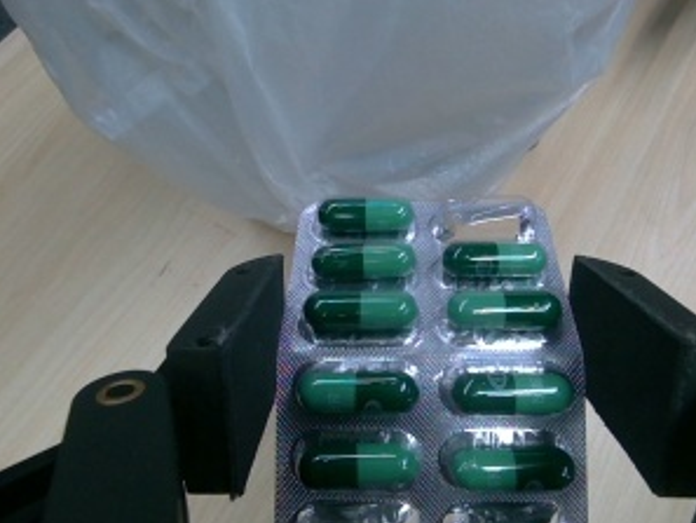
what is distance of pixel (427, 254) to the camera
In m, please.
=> 0.093 meters
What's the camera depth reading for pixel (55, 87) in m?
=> 0.417 meters
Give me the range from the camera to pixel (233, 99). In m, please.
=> 0.160 meters
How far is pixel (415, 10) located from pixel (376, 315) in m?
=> 0.099 meters
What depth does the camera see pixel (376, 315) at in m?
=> 0.083 meters
